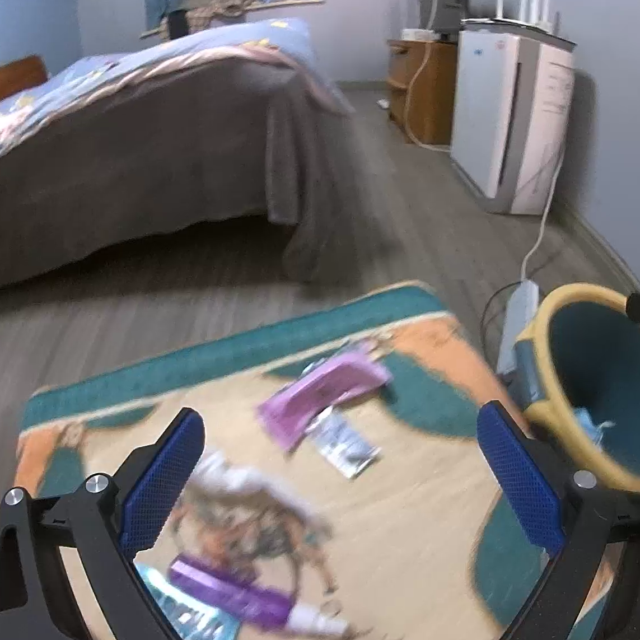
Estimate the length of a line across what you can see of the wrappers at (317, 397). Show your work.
Real size ≈ 10.9 cm
Endpoints: (267, 433), (372, 359)
Size in pixels = √((372 - 267)² + (433 - 359)²) = 128 px
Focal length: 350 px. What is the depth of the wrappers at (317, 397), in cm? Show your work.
Distance from the camera = focal length × real size / size in pixels = 350 × 10.9 / 128 = 29.8 cm
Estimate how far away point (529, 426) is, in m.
0.254
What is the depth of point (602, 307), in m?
0.333
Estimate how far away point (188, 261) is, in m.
0.830
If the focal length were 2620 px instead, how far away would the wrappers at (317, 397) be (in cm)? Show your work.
Distance from the camera = focal length × real size / size in pixels = 2620 × 10.9 / 128 = 223.1 cm
